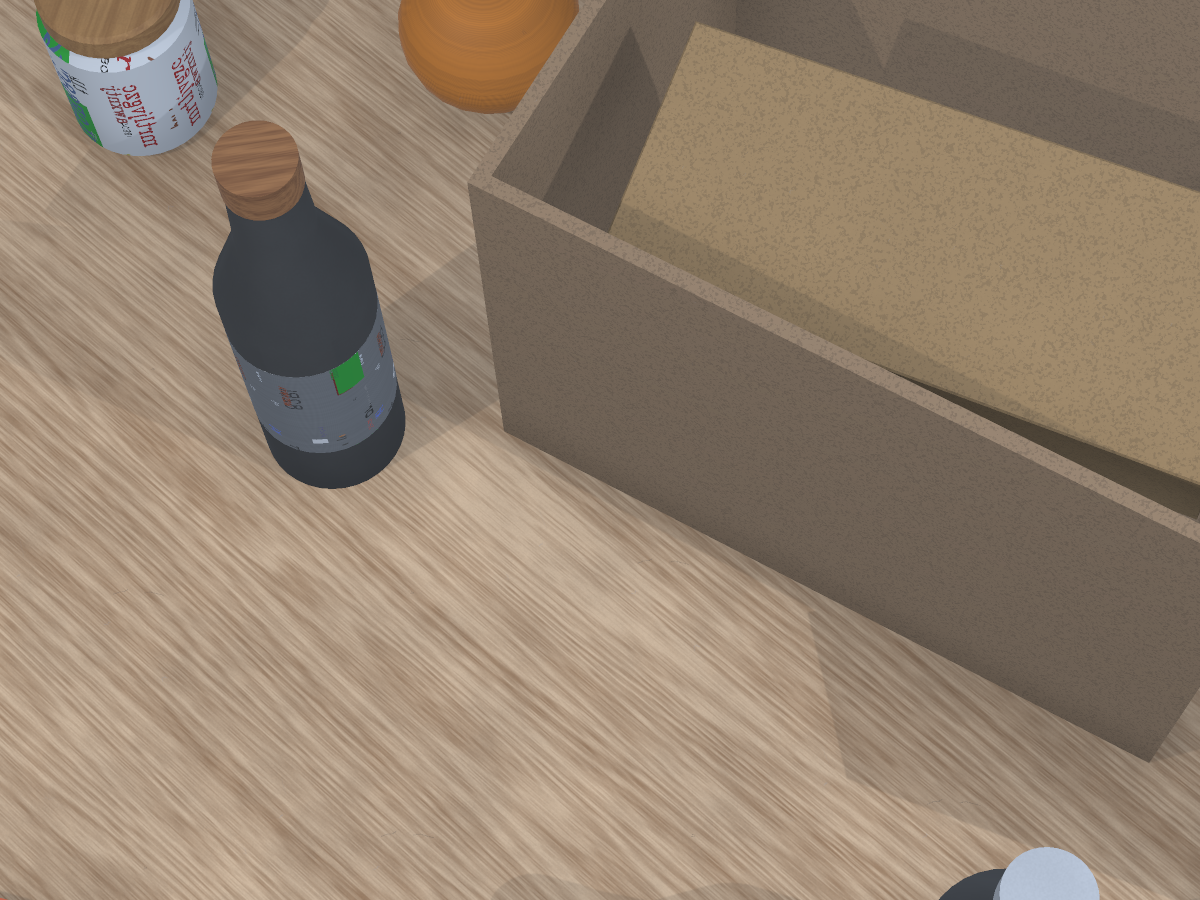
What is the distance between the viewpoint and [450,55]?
1.07 meters

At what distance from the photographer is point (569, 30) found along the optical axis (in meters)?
0.89

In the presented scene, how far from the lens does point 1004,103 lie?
3.354 feet

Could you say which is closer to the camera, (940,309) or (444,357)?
(940,309)

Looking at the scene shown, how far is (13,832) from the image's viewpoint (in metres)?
1.01

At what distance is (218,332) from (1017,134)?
1.260ft

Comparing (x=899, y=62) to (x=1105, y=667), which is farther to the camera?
(x=899, y=62)

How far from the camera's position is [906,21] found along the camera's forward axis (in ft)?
3.31

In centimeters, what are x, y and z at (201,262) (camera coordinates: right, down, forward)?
(-17.5, -8.2, 110.2)

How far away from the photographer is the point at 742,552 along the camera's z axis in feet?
3.42

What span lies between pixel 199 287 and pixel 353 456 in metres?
0.12

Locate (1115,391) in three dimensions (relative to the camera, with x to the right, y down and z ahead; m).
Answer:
(0.175, -0.020, 0.849)

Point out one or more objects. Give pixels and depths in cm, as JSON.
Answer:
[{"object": "bottle", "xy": [302, 317], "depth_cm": 92.0}]

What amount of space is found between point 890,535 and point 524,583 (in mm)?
174

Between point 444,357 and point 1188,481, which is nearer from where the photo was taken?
point 1188,481

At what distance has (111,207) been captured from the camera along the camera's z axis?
1.11 metres

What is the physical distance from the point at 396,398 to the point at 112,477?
0.13 meters

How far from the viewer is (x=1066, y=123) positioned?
1.01 meters
